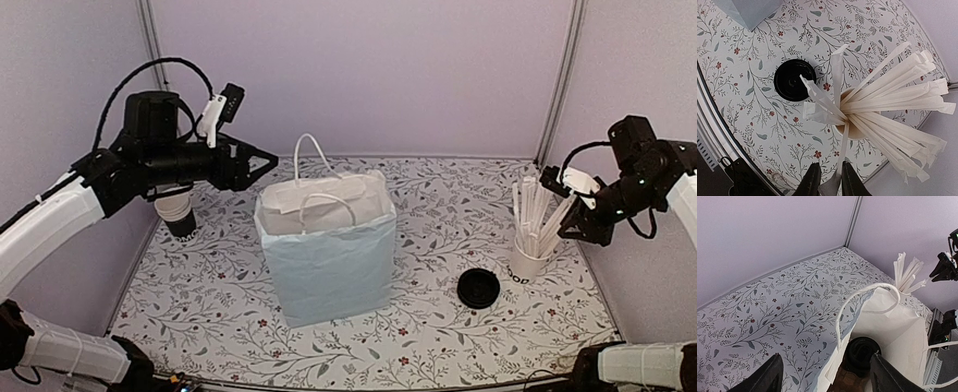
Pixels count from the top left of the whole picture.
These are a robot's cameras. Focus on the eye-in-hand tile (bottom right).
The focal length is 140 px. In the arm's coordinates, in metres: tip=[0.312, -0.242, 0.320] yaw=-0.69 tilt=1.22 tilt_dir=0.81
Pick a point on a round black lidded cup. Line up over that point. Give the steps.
Round black lidded cup: pixel (860, 352)
Spot straight below the gripper: (816, 374)
Gap right in the image ≈ 0.118 m
Gap up in the image ≈ 0.078 m
Image right, in the arm's axes = (cos(yaw), sin(yaw)) = (cos(-0.69), sin(-0.69)) = (0.771, -0.637)
Image up, in the arm's axes = (-sin(yaw), cos(yaw)) = (0.637, 0.771)
Move = gap right · image right + gap up · image up = 0.118 · (0.771, -0.637) + 0.078 · (0.637, 0.771) = (0.141, -0.015) m
Target = tip + move = (0.312, -0.242) + (0.141, -0.015) = (0.453, -0.257) m
Length of the move = √(0.141² + (-0.015)²) = 0.142 m
Lined up already (within 0.02 m)? 0.142 ≥ 0.02, so no
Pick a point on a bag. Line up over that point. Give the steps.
Bag: pixel (889, 318)
Spot straight below the gripper: (816, 374)
Gap right in the image ≈ 0.151 m
Gap up in the image ≈ 0.117 m
Image right, in the arm's axes = (cos(yaw), sin(yaw)) = (cos(-0.69), sin(-0.69)) = (0.771, -0.637)
Image up, in the arm's axes = (-sin(yaw), cos(yaw)) = (0.637, 0.771)
Move = gap right · image right + gap up · image up = 0.151 · (0.771, -0.637) + 0.117 · (0.637, 0.771) = (0.191, -0.006) m
Target = tip + move = (0.312, -0.242) + (0.191, -0.006) = (0.503, -0.248) m
Length of the move = √(0.191² + (-0.006)²) = 0.191 m
Lined up already (within 0.02 m)? 0.191 ≥ 0.02, so no
